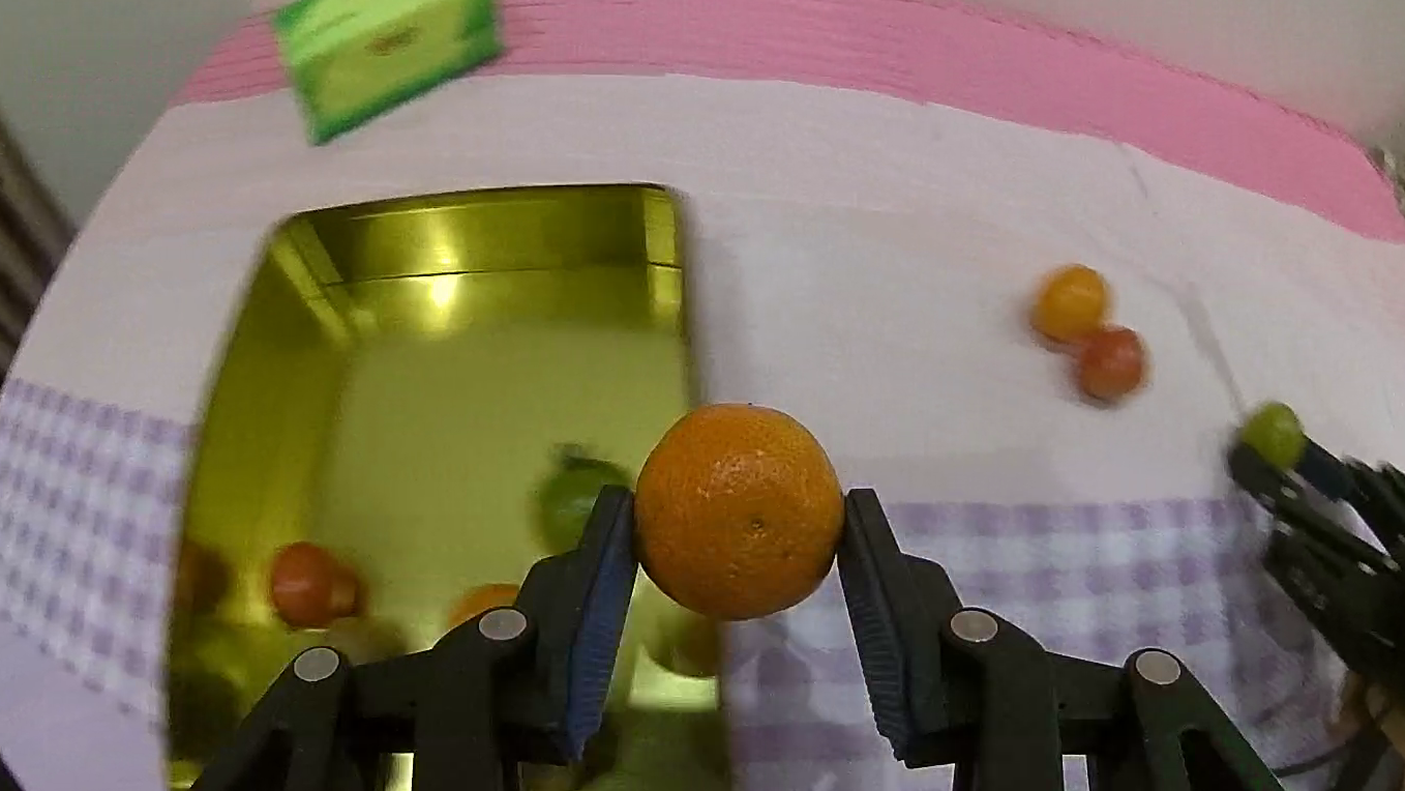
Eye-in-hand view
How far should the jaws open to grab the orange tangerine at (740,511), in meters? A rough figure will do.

0.04 meters.

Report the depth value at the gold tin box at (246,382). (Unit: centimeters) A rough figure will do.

19 centimeters.

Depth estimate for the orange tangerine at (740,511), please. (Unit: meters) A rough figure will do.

0.10 meters.

